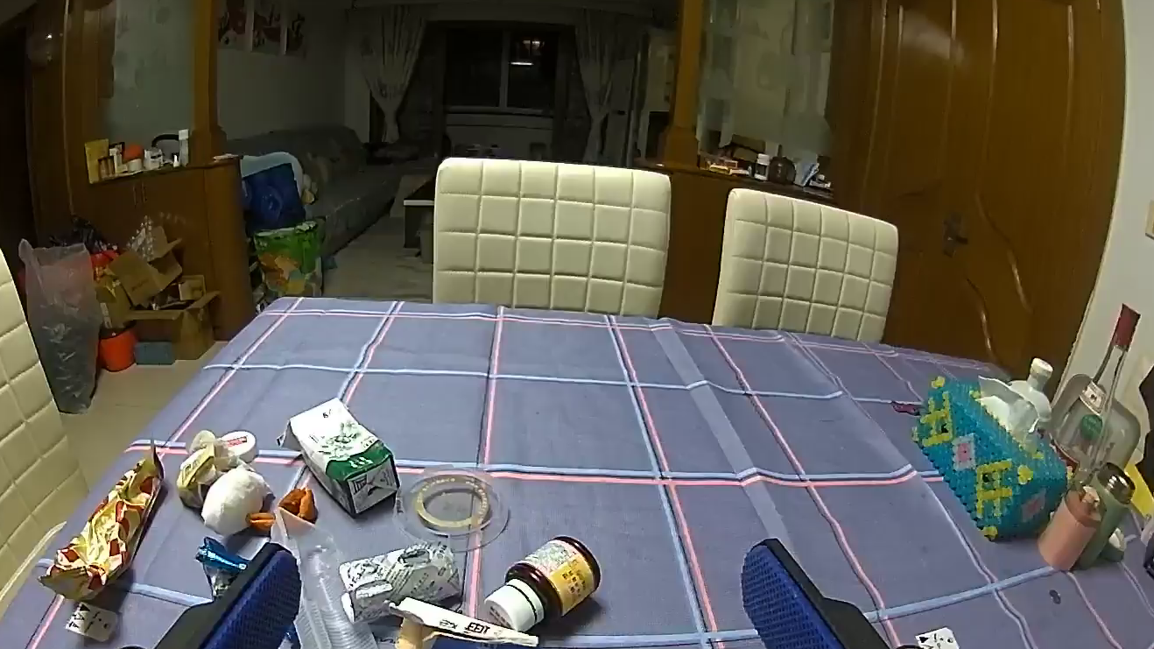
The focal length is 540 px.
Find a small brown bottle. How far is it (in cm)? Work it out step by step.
Location: (548, 581)
Opposite edges: (521, 560), (559, 616)
Apparent size = √((559 - 521)² + (616 - 560)²) = 68 px
Actual size ≈ 4.0 cm
Depth = focal length · actual size / apparent size = 540 · 4.0 / 68 = 31.8 cm
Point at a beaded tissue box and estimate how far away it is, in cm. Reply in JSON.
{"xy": [971, 439], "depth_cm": 42.3}
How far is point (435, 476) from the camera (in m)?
0.44
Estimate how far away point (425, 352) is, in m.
0.63
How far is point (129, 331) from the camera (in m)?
2.02
